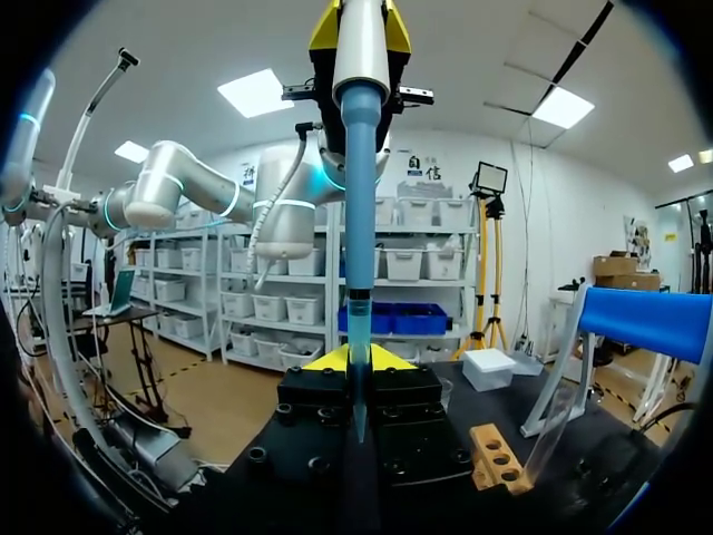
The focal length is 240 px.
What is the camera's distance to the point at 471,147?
2284mm

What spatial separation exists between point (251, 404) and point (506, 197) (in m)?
3.147

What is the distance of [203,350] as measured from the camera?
6.603 ft

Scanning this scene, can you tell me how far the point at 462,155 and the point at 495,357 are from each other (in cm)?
243.2

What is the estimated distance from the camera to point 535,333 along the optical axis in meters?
2.106

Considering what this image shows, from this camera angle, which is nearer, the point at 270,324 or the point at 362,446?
the point at 362,446

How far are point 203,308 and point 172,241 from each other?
5.133ft

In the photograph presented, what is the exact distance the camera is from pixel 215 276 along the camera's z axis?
8.142 ft

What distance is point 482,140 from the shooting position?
2.268 m

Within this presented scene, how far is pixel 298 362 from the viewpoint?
1.716 meters

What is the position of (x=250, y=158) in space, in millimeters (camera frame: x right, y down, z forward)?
(-1452, -1320, 2624)

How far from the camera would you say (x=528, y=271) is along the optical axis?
215.8 cm

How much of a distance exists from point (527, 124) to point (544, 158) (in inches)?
25.86

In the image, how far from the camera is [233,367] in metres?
1.952

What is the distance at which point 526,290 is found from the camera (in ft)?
6.928

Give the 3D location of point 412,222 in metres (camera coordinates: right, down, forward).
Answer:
(0.409, -0.301, 1.836)

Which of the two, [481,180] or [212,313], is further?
[212,313]

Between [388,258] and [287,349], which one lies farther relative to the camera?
[287,349]

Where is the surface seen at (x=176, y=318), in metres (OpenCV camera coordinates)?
(-2.294, 0.722, 2.187)

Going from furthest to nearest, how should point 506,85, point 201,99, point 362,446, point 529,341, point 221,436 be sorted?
point 529,341 → point 201,99 → point 506,85 → point 221,436 → point 362,446

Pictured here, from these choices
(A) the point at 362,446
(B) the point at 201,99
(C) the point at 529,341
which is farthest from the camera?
(C) the point at 529,341

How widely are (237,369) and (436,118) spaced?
3.323 m

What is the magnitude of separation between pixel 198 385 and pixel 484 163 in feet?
9.523
